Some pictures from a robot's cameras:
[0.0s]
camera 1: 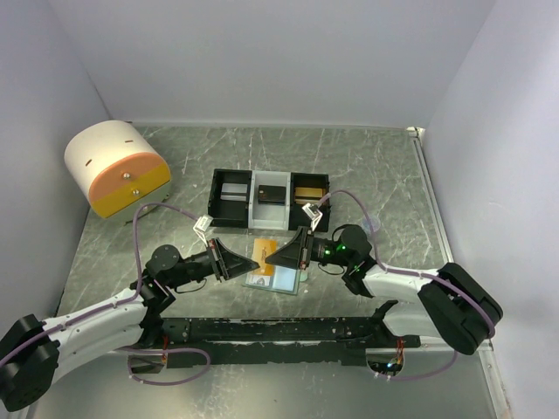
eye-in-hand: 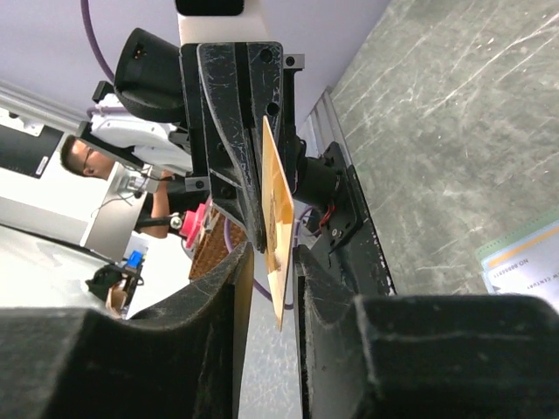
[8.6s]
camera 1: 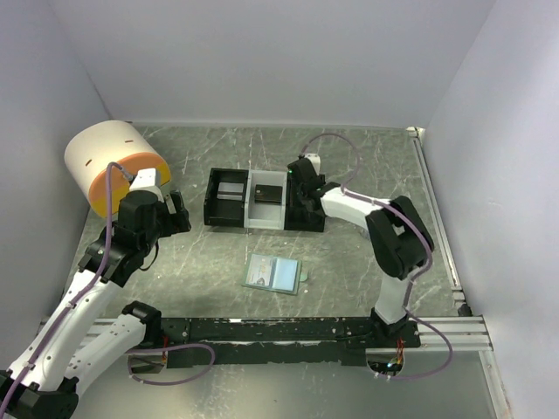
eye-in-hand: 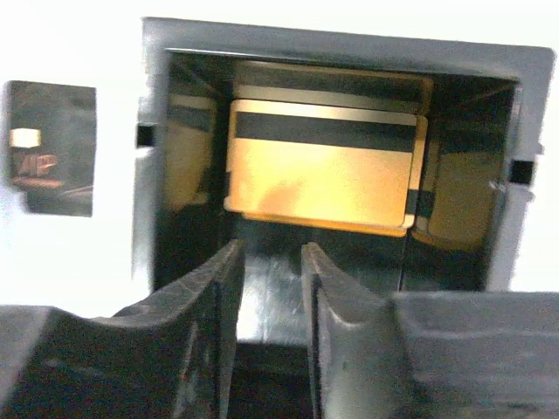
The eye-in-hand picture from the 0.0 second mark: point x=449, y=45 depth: 15.4 inches.
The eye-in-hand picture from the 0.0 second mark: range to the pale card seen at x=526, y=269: 8.6 inches.
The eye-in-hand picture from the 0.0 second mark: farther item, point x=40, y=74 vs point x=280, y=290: Point x=40, y=74.
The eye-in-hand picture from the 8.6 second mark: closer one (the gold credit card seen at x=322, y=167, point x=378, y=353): Point x=378, y=353.
